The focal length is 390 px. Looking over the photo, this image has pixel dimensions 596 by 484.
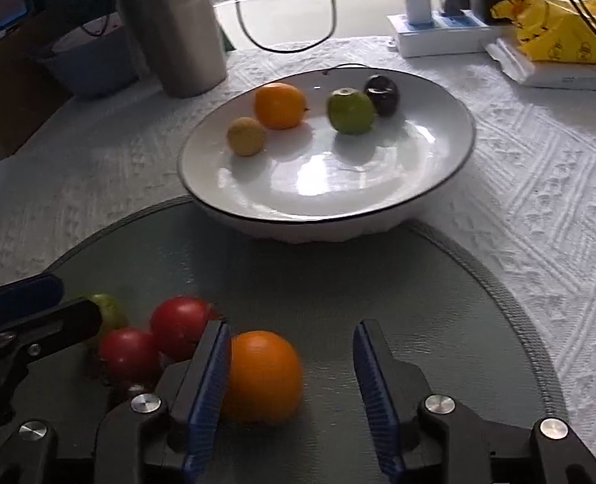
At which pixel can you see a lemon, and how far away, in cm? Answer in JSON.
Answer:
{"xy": [247, 135], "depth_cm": 24.6}

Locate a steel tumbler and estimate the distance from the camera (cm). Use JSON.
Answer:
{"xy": [171, 16], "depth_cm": 30.3}

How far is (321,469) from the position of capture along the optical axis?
12.5 centimetres

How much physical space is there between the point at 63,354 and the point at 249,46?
0.41 m

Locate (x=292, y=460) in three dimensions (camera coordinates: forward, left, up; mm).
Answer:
(130, 2, -82)

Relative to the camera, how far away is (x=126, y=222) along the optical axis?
0.24m

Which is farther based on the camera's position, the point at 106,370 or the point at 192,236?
the point at 192,236

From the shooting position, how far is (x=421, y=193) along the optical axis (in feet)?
0.54

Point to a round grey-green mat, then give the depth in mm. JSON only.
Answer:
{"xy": [424, 295], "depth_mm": 167}

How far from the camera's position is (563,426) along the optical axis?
6.4cm

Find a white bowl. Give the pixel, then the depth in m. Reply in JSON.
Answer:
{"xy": [234, 188], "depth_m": 0.233}

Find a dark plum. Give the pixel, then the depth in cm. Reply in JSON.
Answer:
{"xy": [381, 92], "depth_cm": 24.5}

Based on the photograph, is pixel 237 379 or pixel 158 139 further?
pixel 158 139

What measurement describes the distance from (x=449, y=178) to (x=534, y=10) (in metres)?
0.23

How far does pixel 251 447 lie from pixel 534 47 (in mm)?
334

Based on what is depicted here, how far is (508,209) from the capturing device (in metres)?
0.19

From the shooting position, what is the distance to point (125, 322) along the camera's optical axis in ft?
0.58

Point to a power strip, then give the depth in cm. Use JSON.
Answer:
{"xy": [437, 32], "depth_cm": 32.2}

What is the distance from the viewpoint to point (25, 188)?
12.41 inches

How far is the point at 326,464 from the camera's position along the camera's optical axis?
0.13 m

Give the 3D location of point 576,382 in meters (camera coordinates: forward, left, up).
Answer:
(0.122, -0.114, -0.059)

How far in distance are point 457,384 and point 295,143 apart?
0.602 feet
